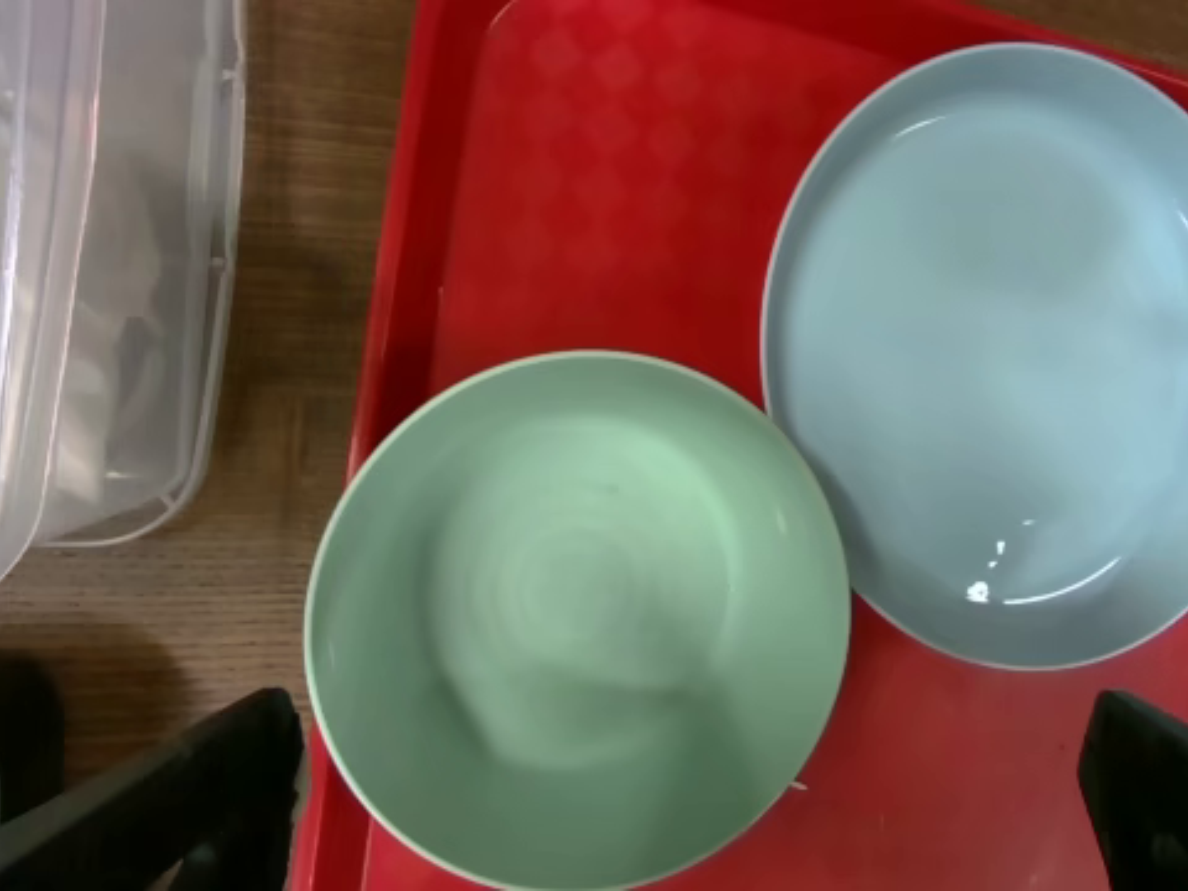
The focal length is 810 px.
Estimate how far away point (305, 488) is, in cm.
20.7
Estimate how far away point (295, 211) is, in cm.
20.6
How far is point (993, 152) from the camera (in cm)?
25.3
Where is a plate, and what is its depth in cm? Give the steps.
Pixel: (1030, 342)
Opposite edges: (901, 77), (1164, 627)
Apparent size = √((1164 - 901)² + (627 - 77)²) = 610 px
True size ≈ 18.4 cm
Distance = focal length × true size / apparent size = 810 × 18.4 / 610 = 24.4 cm
